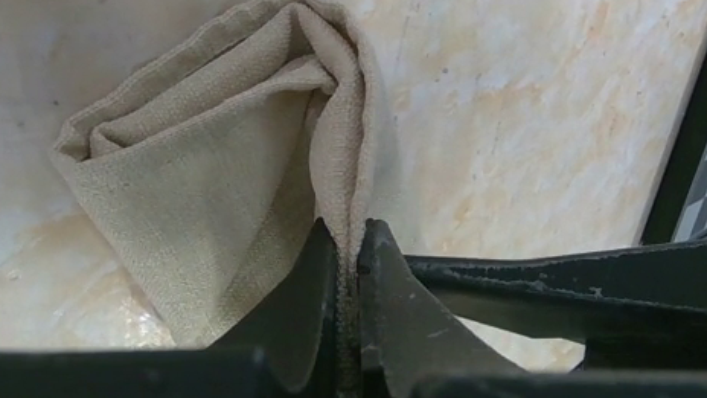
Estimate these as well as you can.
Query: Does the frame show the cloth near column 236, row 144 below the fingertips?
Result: no
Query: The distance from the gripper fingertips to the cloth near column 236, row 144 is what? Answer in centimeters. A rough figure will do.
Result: about 3 cm
